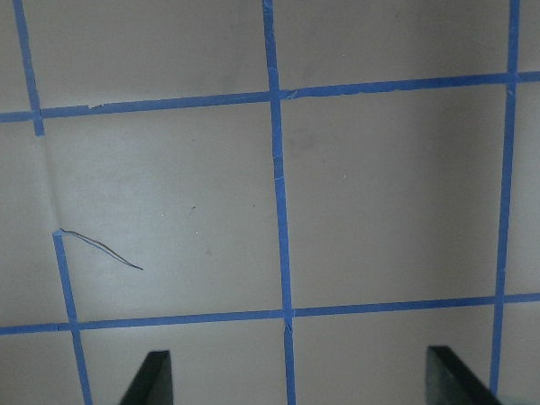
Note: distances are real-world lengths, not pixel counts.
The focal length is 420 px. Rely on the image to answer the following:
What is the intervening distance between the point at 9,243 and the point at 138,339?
17.9 centimetres

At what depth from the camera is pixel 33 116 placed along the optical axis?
43.1 centimetres

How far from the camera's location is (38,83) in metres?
0.424

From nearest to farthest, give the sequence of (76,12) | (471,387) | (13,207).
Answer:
(471,387) → (76,12) → (13,207)

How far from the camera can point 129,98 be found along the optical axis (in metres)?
0.428

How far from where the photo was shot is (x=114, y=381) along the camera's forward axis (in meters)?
0.497

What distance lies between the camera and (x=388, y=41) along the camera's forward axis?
41.7cm

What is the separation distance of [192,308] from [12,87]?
11.86 inches

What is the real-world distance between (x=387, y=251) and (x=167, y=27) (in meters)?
0.326

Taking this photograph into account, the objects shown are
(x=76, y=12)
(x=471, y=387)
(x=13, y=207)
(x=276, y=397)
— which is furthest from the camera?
(x=276, y=397)

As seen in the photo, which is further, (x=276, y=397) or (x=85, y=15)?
(x=276, y=397)

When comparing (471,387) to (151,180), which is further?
(151,180)

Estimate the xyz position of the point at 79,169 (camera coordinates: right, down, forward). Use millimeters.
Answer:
(-202, -35, 443)

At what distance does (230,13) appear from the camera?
411 mm

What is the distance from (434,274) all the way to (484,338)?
103mm

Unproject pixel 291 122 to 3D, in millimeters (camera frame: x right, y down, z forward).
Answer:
(22, -83, 433)

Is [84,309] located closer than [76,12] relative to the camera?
No

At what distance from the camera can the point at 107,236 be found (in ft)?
1.504

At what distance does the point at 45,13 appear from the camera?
0.410m

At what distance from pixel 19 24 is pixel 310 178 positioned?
0.330m

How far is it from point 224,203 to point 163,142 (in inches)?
3.54

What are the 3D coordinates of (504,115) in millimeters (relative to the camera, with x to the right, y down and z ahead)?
(240, -90, 432)

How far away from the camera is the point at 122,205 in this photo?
17.76 inches
